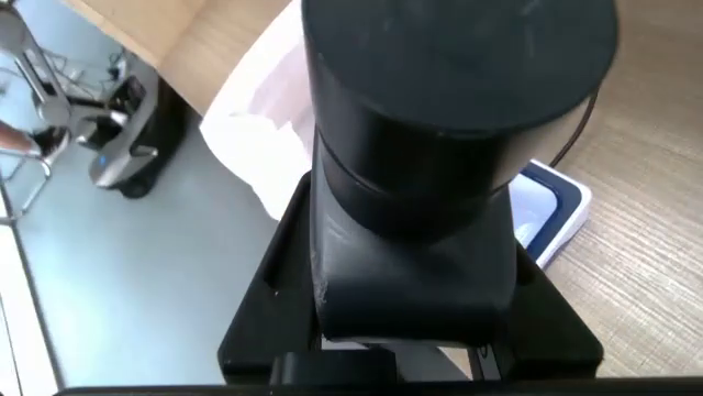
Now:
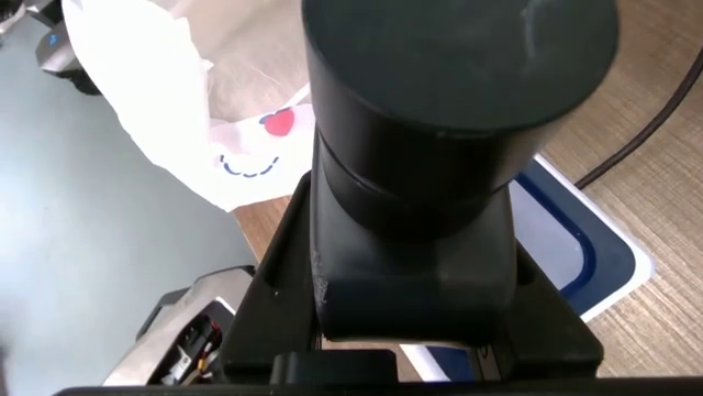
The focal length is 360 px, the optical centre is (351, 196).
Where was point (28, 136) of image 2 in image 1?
[87, 247]
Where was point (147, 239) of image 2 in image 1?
[212, 312]
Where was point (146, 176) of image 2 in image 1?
[200, 257]
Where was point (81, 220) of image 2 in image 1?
[148, 310]
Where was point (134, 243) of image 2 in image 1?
[200, 319]
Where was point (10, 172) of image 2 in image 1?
[76, 281]
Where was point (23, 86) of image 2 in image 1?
[77, 204]
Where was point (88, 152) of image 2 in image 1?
[143, 248]
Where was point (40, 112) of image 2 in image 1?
[94, 223]
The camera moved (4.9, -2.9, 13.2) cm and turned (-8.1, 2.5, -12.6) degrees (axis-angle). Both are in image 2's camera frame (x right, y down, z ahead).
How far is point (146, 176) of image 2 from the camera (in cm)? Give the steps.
Same point in image 1: (200, 257)
Lens distortion: small
With the camera's turn undone = (200, 257) rotated by (8.1, -2.5, 12.6) degrees = (178, 170)
Shift in x = 178 - 146 = 32 px
Pixels from centre = 178 - 351 = -173 px
Depth = (focal length * move right - pixels from centre * move ahead) / shift = (360 * 4.9 - (-173) * 13.2) / 32 = (1764 - (-2283.6)) / 32 = 4047.6 / 32 = 126.5 cm
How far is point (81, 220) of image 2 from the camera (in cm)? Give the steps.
Same point in image 1: (148, 310)
Lens distortion: small
With the camera's turn undone = (148, 310) rotated by (8.1, -2.5, 12.6) degrees = (118, 211)
Shift in x = 118 - 81 = 37 px
Pixels from centre = 118 - 351 = -233 px
Depth = (focal length * move right - pixels from centre * move ahead) / shift = (360 * 4.9 - (-233) * 13.2) / 37 = (1764 - (-3075.6)) / 37 = 4839.6 / 37 = 130.8 cm
